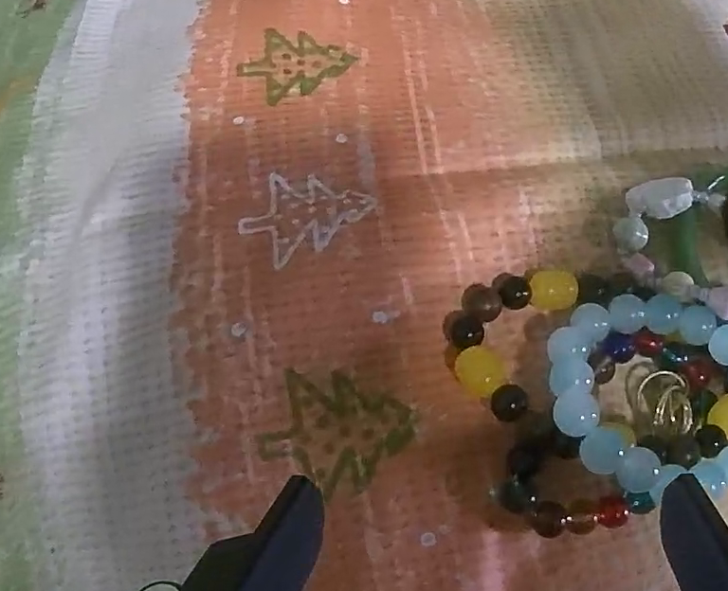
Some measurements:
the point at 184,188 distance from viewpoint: 7.3 in
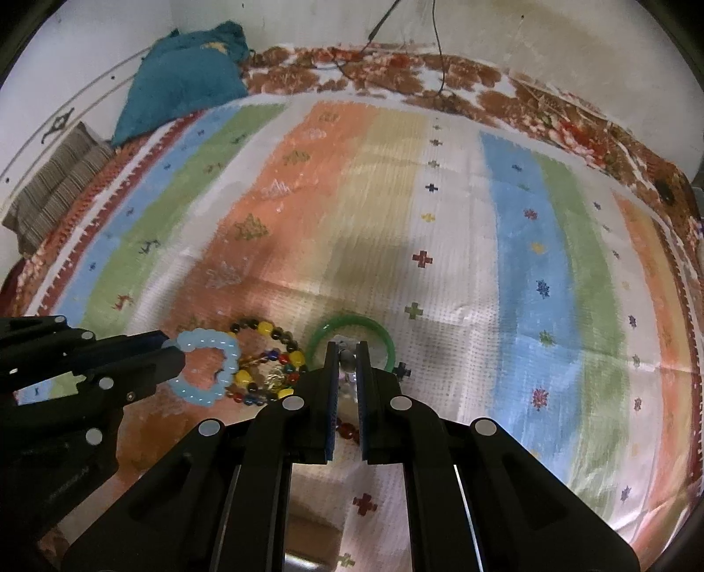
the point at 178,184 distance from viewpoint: 13.6 in
